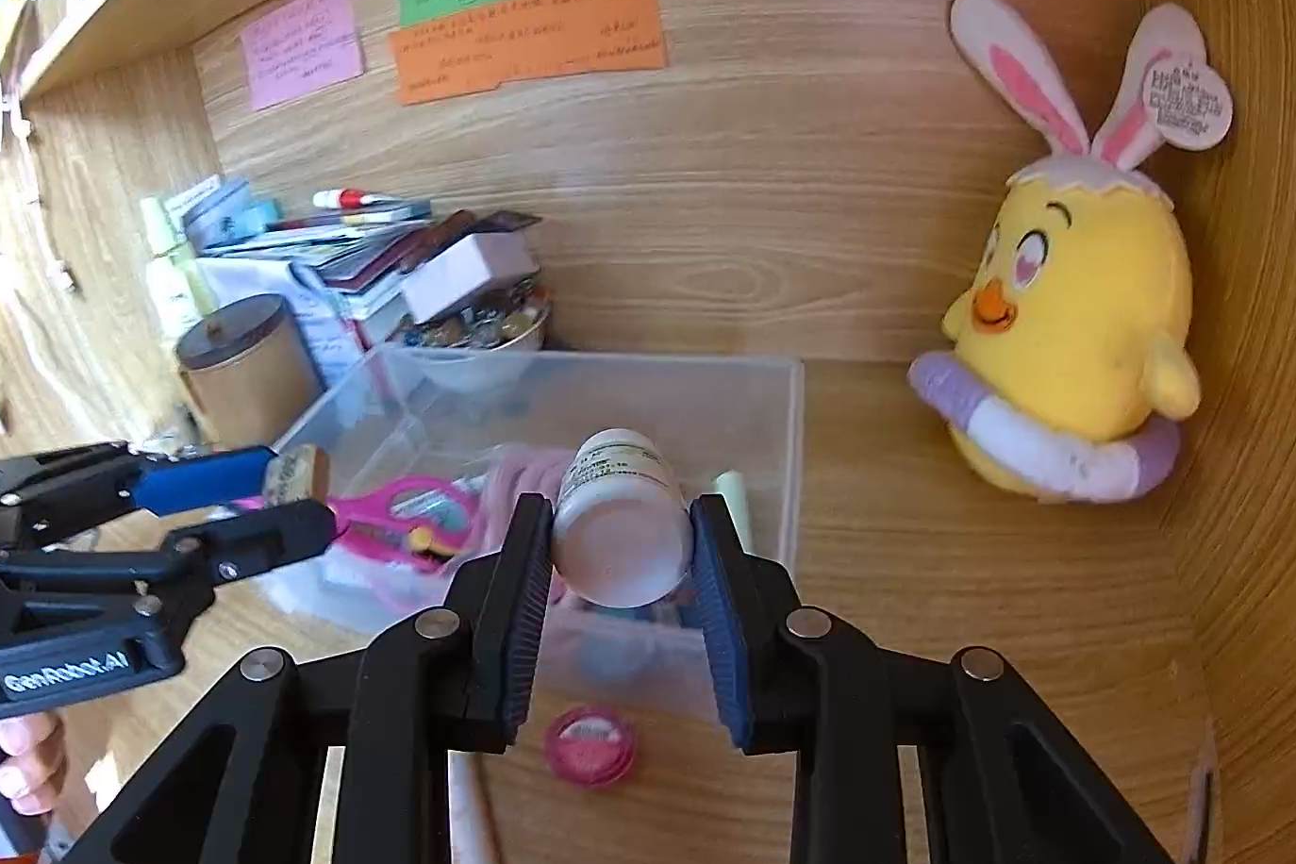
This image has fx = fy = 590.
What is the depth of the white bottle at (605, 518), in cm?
11.5
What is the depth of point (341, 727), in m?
0.06
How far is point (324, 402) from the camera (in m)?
0.30
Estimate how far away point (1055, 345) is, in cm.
20.5
